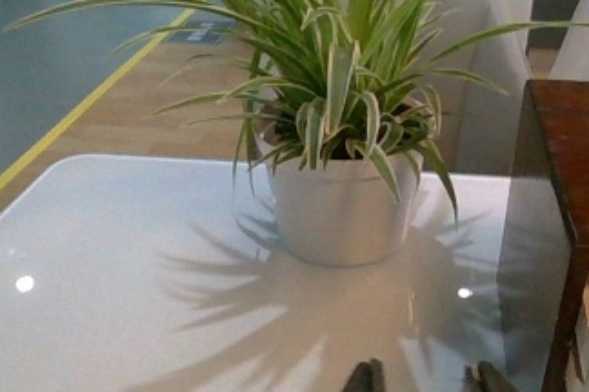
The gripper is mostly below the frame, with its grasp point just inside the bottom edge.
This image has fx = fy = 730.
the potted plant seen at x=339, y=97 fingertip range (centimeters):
38.8
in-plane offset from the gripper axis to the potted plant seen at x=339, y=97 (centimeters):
left 1.6, down 8.9
